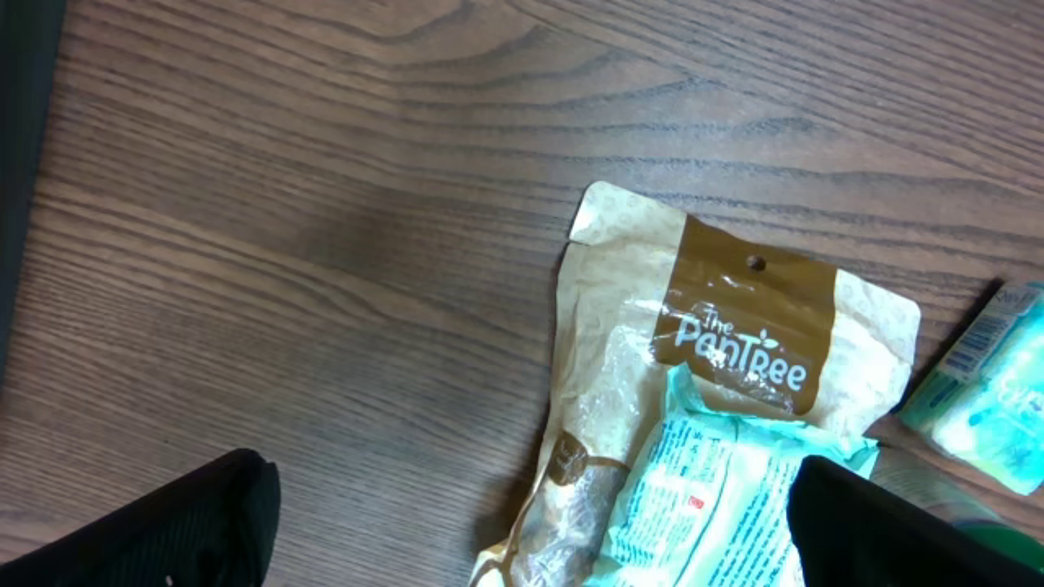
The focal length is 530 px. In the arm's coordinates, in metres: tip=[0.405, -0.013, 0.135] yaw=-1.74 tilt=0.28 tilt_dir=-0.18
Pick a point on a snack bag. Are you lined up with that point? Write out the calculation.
Snack bag: at (791, 336)
Where the gripper would land: (521, 316)
Offset right in the picture ≈ 0.107 m
Offset up in the picture ≈ -0.002 m
Picture right, in the arm's axes = (cos(yaw), sin(yaw)) = (cos(-1.74), sin(-1.74)) = (-0.168, -0.986)
Picture up, in the arm's axes = (-sin(yaw), cos(yaw)) = (0.986, -0.168)
Move = offset right × picture right + offset up × picture up = 0.107 × (-0.168, -0.986) + (-0.002) × (0.986, -0.168) = (-0.020, -0.105) m
Goal = tip + move = (0.405, -0.013) + (-0.020, -0.105) = (0.385, -0.118) m
Length of the move = √((-0.020)² + (-0.105)²) = 0.107 m
Lined up (within 0.02 m)? 0.107 ≥ 0.02, so no
